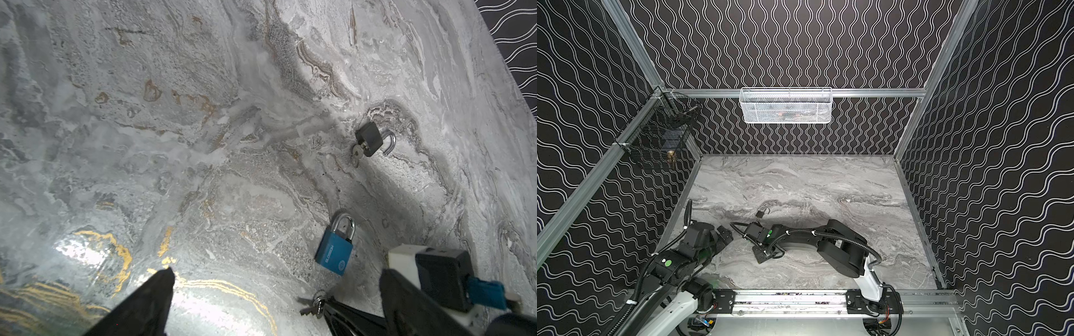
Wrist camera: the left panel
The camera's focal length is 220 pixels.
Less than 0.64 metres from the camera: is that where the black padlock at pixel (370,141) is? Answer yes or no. Yes.
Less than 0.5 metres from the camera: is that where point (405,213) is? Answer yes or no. Yes.
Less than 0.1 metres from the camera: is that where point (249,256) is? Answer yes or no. No.
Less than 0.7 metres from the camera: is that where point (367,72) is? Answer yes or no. Yes.
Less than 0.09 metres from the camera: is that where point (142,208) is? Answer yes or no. No.
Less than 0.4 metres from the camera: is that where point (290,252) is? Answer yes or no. Yes.
